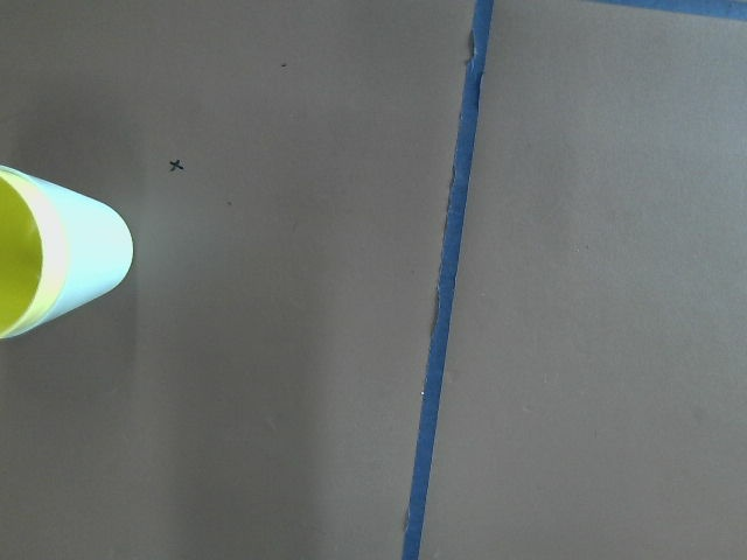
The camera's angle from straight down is 5°.
